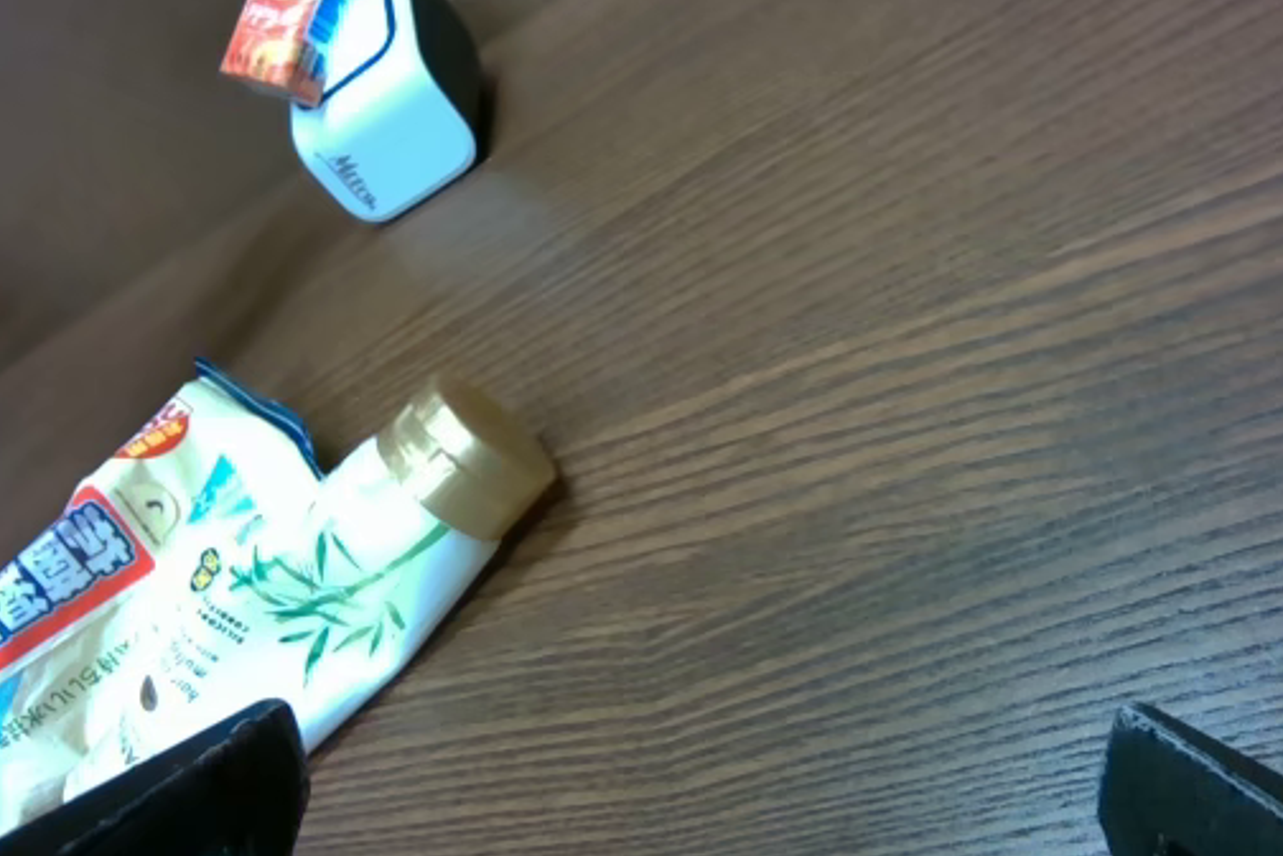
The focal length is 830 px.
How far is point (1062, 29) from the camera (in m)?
0.254
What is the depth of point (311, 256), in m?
0.498
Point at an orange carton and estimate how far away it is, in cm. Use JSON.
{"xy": [288, 39], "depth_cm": 41.6}
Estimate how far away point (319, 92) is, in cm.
41.9
